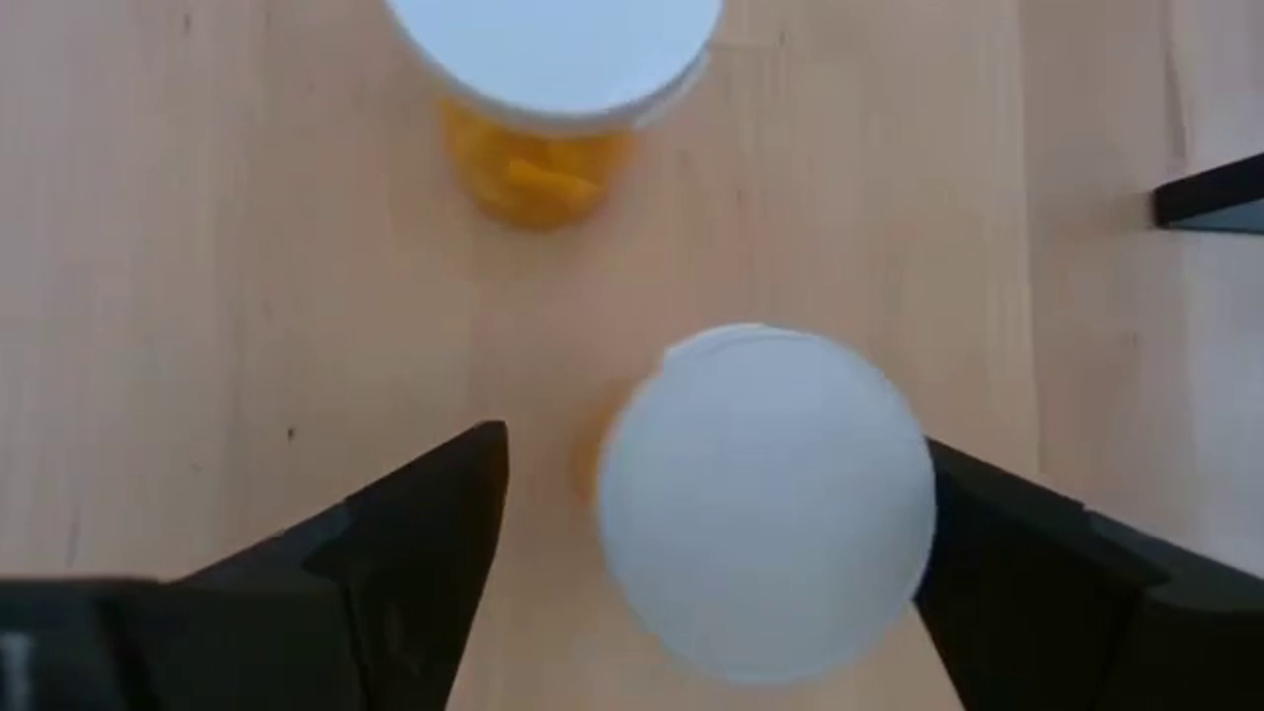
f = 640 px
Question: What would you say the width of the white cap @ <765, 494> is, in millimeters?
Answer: roughly 40 mm

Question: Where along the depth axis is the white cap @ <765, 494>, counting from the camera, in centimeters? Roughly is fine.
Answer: Its depth is about 7 cm.

